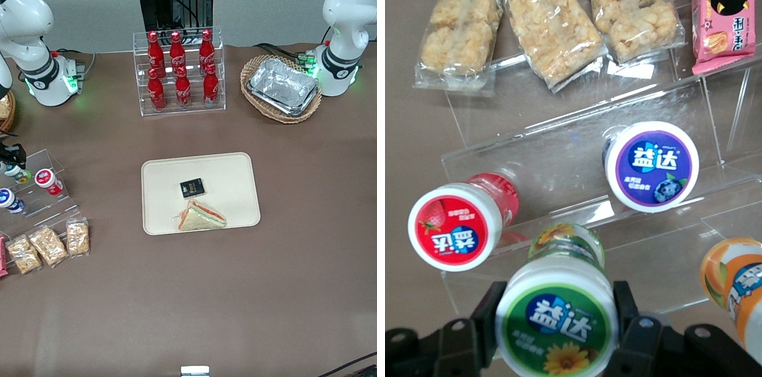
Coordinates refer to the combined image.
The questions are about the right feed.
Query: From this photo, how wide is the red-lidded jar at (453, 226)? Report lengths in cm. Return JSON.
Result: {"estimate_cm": 5.2}
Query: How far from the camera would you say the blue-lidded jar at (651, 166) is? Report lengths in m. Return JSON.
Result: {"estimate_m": 0.177}
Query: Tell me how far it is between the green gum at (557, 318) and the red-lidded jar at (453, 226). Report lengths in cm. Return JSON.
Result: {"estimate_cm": 9.5}
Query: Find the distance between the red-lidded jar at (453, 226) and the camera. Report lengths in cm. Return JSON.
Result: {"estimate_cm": 18.4}
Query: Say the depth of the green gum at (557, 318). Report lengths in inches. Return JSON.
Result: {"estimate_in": 5.0}
